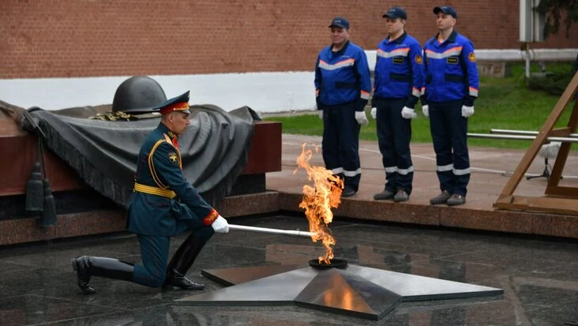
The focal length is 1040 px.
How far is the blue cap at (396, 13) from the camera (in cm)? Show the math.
Endpoints: (382, 15), (407, 17)
Actual size ~ 25.1 cm
Size in the image = sqrt((407 - 382)**2 + (17 - 15)**2) = 25 px
Depth = focal length * actual size / size in the image = 1040 * 25.1 / 25 = 1044.2 cm
